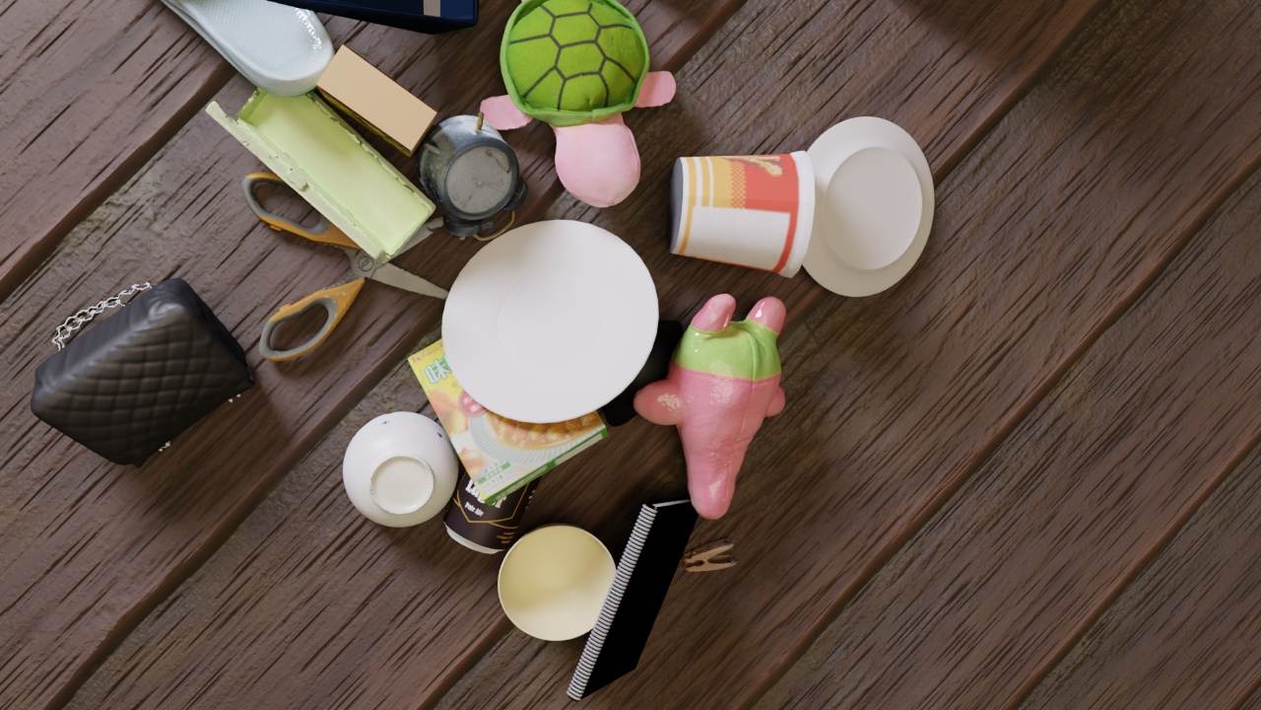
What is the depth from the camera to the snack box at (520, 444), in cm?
86.6
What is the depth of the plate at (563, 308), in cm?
86.4
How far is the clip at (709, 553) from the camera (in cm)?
99.8
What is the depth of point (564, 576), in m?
0.892
